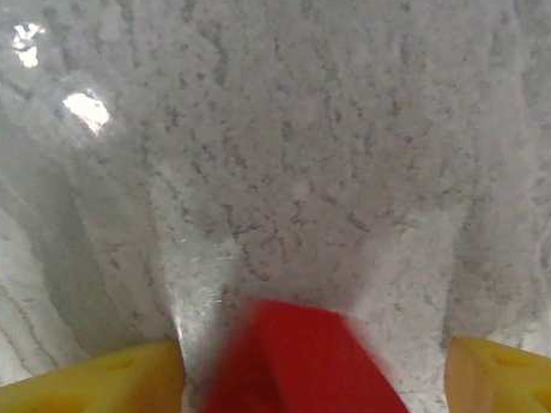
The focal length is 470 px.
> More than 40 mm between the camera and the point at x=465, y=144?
Yes.
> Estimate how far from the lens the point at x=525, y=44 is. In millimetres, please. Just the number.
70
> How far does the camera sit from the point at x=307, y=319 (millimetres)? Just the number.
89
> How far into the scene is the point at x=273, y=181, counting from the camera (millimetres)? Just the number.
78
